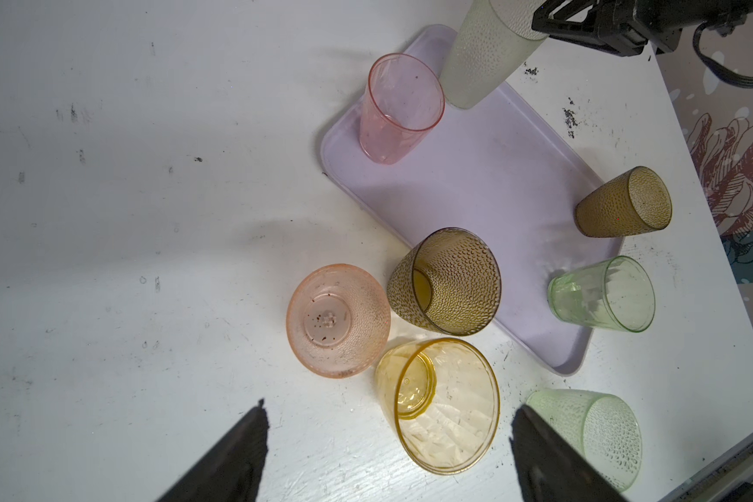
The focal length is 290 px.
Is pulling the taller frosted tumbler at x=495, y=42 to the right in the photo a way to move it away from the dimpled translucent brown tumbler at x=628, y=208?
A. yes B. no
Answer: B
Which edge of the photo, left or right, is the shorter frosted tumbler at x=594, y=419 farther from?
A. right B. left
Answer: B
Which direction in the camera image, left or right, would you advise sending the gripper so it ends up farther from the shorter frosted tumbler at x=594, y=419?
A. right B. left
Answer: B
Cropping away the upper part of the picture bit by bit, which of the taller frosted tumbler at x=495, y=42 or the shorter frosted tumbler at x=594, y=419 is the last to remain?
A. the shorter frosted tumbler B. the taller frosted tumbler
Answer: A
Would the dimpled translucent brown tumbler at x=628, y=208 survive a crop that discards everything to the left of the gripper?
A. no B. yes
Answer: B
